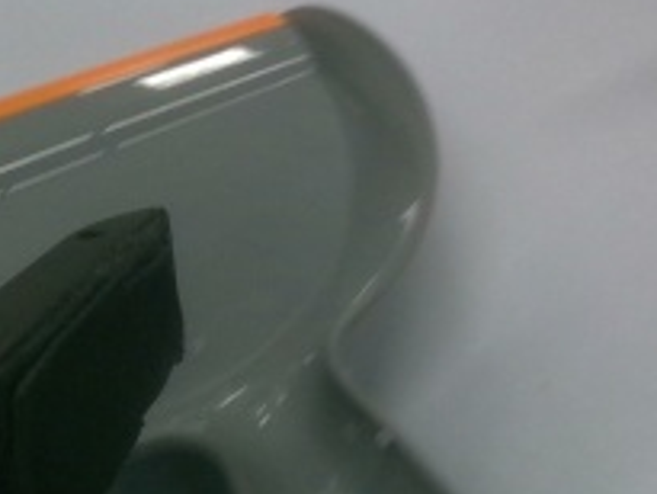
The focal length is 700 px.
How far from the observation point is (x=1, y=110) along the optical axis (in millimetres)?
222

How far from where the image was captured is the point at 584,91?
0.234 metres

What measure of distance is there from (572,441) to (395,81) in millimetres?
116

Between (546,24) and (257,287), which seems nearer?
(257,287)

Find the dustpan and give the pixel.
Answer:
[123,206]

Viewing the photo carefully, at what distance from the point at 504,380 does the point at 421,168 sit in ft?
0.232

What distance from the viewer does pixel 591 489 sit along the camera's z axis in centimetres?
14.9

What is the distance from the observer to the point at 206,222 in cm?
19.6

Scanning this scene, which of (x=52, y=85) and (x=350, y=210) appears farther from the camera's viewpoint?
(x=52, y=85)

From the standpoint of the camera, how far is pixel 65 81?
23.1 cm

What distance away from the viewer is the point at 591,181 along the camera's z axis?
206mm

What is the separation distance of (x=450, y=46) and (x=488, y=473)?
0.158 metres

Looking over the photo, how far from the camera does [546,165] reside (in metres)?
0.211

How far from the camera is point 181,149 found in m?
0.213

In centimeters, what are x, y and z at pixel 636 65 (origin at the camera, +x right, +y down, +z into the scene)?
(11.4, -6.7, 24.3)

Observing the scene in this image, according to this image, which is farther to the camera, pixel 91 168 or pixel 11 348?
pixel 91 168

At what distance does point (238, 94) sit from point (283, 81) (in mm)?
16

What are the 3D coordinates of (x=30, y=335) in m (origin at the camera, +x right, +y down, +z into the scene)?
(-0.027, 0.008, 0.068)
